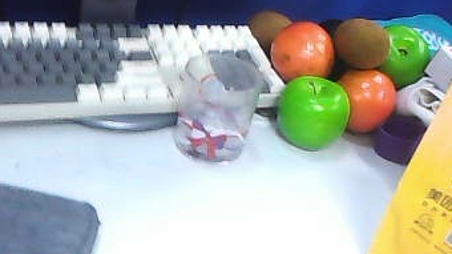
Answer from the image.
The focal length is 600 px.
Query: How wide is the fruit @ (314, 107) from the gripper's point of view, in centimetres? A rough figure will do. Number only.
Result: 8
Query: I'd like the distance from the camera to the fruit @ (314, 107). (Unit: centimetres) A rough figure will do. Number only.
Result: 65
